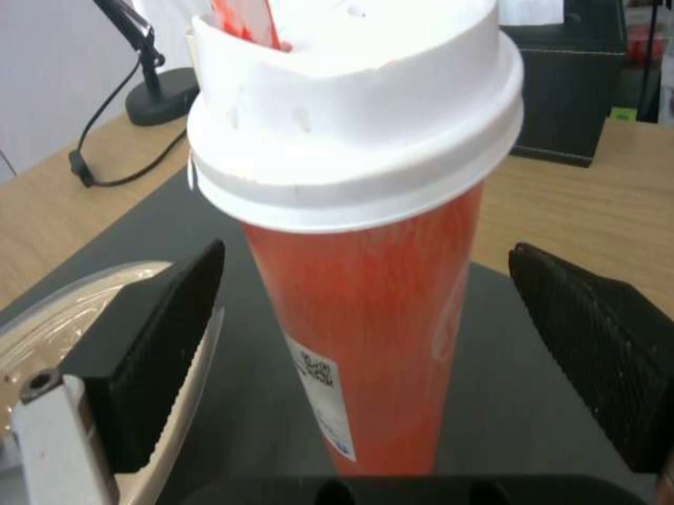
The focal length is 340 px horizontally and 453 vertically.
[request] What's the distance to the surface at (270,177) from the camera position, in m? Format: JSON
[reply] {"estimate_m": 0.064}
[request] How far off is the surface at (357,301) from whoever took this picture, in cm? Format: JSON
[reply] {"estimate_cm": 8.4}
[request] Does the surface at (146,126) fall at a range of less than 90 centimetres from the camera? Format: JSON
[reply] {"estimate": true}
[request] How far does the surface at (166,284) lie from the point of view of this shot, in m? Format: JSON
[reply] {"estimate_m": 0.092}
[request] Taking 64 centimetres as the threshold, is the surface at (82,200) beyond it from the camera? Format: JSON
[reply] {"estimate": false}
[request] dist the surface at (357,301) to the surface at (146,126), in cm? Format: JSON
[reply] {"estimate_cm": 61.9}
